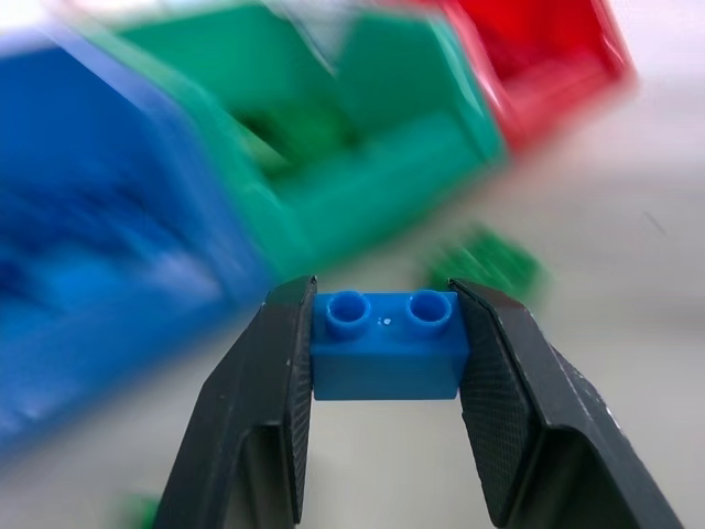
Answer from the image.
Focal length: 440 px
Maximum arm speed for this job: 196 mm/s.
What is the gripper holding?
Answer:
A small blue toy brick
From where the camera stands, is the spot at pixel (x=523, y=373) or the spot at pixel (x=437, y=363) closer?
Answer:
The spot at pixel (x=523, y=373)
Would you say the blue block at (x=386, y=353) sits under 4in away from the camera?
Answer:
Yes
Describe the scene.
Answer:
A black two-jawed gripper is in the foreground, above a pale surface. Behind it, blurred blue, green and red open bins stand in a row, with small pieces visible inside some of them. A green piece lies loose on the surface near the bins.
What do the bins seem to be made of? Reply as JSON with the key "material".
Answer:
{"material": "plastic"}
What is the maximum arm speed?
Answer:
196 mm/s
